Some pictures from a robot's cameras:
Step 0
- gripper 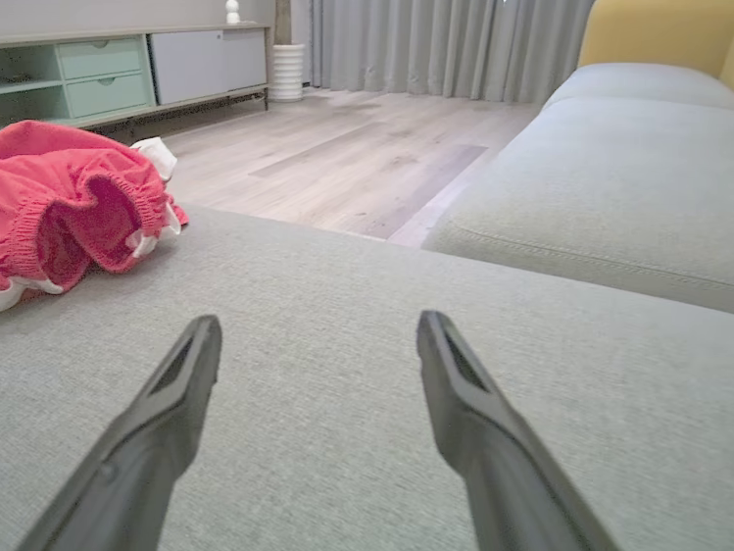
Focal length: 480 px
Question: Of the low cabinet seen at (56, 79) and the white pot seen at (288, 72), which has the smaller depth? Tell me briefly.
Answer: That's the low cabinet.

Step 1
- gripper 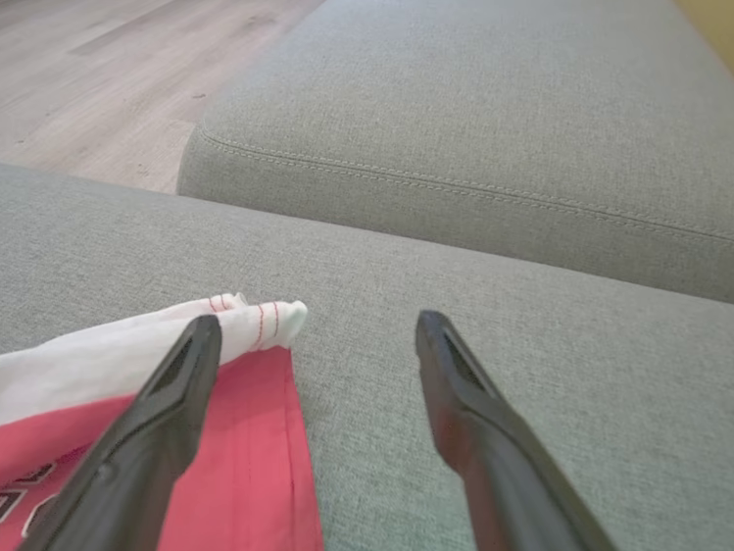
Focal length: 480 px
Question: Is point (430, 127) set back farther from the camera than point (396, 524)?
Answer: Yes.

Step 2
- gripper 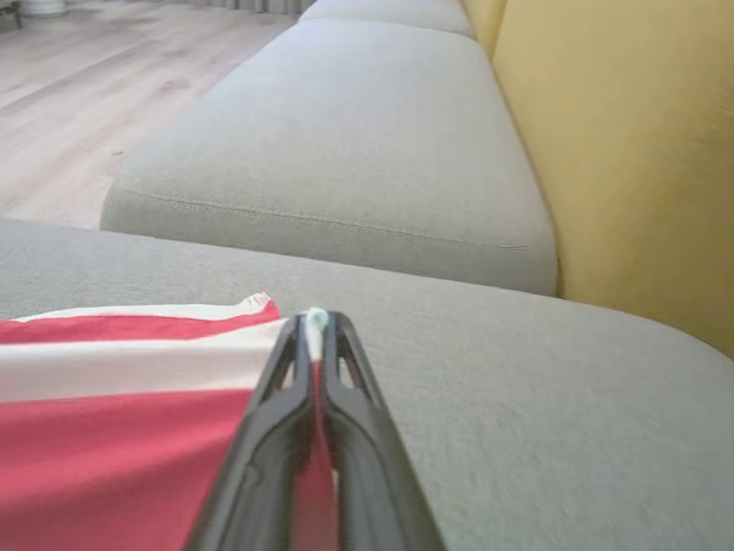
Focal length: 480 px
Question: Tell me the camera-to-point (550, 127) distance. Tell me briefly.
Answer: I'd estimate 0.75 metres.

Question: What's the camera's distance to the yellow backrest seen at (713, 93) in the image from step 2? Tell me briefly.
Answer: 0.42 metres from the camera.

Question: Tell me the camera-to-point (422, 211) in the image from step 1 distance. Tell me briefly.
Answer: Depth: 0.40 metres.

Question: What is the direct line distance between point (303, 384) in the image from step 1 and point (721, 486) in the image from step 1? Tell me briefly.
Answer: About 0.15 metres.

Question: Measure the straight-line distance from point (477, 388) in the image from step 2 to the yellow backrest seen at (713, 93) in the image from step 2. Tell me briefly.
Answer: My estimate is 0.33 metres.

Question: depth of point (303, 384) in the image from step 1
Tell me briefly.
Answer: Approximately 0.18 metres.

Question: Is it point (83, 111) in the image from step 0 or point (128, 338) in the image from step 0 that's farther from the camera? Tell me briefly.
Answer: Looks like point (83, 111) in the image from step 0.

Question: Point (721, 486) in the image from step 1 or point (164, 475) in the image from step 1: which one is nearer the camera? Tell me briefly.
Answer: Point (164, 475) in the image from step 1 is closest.

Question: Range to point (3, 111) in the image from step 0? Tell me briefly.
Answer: Its depth is about 1.87 metres.

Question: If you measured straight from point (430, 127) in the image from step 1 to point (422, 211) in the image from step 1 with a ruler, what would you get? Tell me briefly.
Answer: It comes to 0.07 metres.

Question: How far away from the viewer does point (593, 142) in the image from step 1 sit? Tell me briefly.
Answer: 0.41 metres, roughly.

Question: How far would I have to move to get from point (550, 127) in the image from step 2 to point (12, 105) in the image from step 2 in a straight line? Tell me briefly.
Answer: Close to 1.80 metres.

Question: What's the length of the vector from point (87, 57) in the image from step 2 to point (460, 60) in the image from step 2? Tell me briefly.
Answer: That's roughly 1.90 metres.

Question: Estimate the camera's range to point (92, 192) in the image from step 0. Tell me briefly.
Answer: Its depth is about 0.34 metres.

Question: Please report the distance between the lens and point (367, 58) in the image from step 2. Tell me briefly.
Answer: About 0.99 metres from the camera.

